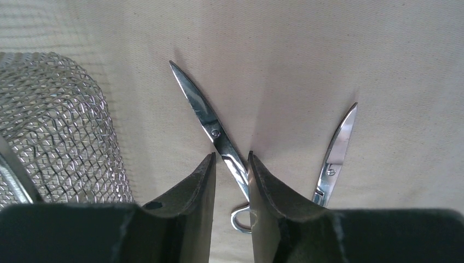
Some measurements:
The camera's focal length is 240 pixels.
To center on the scissors at <208, 119>, the arm must translate left.
Measured along the approach axis, the fingertips are short of the scissors at <208, 119> by 1.1 cm.
From the end effector fingertips to the beige cloth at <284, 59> it is 6.7 cm.
